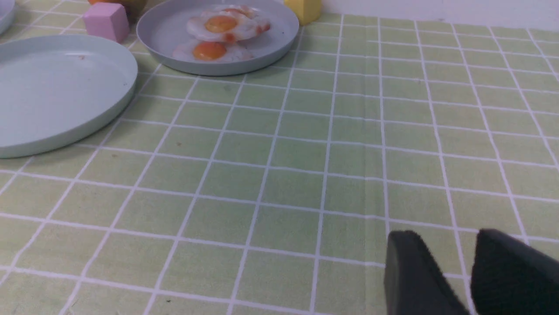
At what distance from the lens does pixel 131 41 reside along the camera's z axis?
0.48 metres

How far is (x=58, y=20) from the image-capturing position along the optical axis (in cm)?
52.1

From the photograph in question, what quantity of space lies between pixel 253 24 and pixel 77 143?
25.0 cm

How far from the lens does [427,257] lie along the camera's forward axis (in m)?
0.10

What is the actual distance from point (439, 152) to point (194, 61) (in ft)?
0.89

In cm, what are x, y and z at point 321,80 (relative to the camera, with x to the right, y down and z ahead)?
(3.6, -9.0, 42.6)

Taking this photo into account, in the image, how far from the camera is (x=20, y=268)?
0.843ft

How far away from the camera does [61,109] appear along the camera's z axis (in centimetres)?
37.5

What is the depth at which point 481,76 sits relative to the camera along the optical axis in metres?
0.44

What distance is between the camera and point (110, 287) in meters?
0.25

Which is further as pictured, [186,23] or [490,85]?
[186,23]

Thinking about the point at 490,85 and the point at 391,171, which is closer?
the point at 391,171

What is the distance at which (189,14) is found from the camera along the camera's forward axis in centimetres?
51.7

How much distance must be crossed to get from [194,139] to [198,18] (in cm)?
21.4

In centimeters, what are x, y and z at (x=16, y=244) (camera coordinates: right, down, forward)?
(-18.5, 5.4, 27.0)

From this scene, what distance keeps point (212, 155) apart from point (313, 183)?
0.298 feet

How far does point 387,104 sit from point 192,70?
0.21m

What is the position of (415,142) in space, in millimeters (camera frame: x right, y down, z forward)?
(114, -19, 355)

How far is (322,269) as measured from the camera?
0.852 ft

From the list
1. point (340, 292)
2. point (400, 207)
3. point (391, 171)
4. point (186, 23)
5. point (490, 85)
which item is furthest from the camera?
point (186, 23)

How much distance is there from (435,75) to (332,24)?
160mm

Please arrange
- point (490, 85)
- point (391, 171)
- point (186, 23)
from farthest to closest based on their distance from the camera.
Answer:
point (186, 23)
point (490, 85)
point (391, 171)

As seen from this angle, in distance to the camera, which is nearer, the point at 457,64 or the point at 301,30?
the point at 457,64
